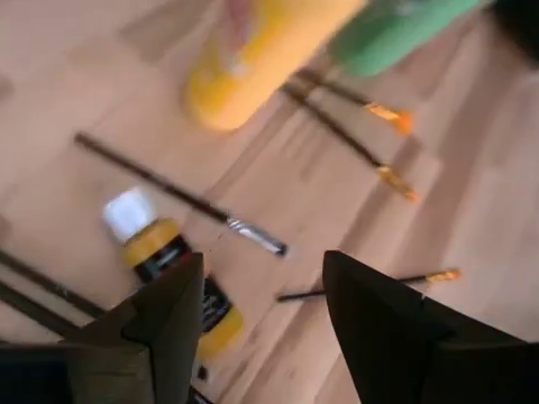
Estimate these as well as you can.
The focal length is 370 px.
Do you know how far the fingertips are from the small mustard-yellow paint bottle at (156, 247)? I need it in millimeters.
95
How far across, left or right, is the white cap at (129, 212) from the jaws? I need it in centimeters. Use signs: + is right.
-6.6
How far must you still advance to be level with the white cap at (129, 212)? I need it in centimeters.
8.1
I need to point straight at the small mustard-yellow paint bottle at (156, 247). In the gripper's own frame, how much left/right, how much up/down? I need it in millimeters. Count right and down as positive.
-52, 33
